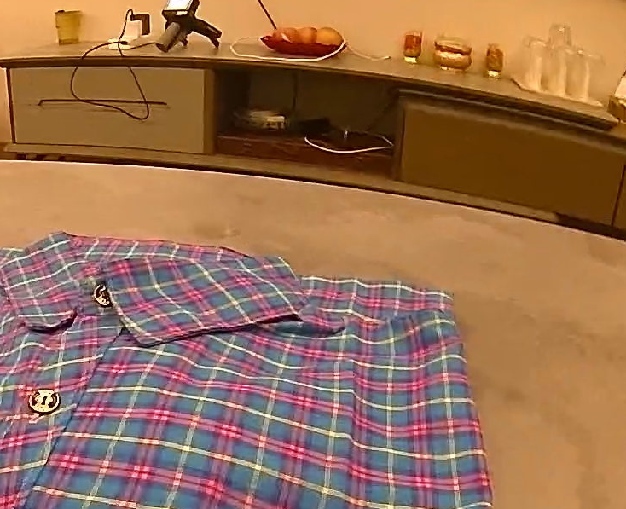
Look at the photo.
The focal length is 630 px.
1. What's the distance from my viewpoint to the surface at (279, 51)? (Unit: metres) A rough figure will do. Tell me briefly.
Somewhere near 1.5 meters.
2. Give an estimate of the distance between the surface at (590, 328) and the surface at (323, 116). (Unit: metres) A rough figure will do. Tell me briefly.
It comes to 1.3 meters.
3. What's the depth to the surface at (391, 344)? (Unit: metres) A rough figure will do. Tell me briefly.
Roughly 0.3 meters from the viewpoint.
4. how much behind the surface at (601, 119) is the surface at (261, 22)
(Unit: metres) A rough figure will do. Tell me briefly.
It's 0.3 meters farther away.
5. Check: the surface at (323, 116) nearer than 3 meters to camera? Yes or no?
Yes.
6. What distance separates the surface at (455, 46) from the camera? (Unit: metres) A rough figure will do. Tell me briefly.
1.6 meters from the camera.
